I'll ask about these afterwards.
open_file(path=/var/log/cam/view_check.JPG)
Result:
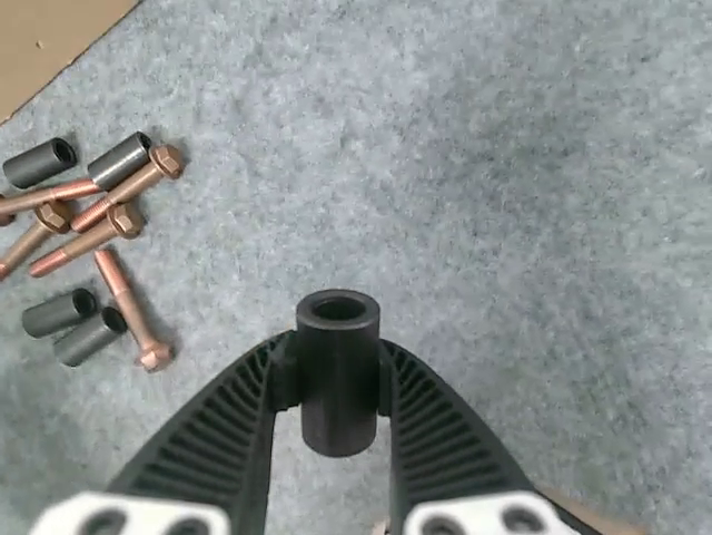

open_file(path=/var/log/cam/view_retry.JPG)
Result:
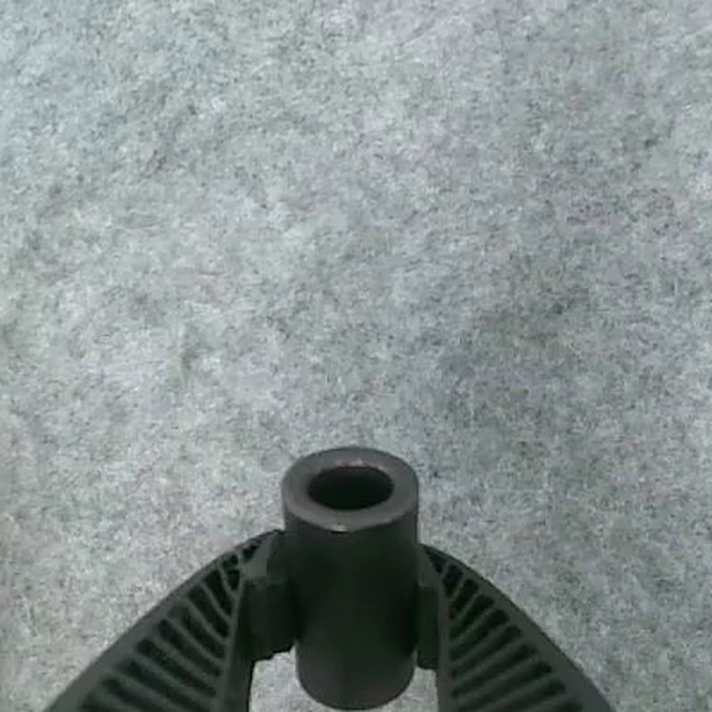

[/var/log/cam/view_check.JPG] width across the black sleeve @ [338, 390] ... 0.8 inches
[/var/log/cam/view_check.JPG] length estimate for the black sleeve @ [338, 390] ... 1.6 inches
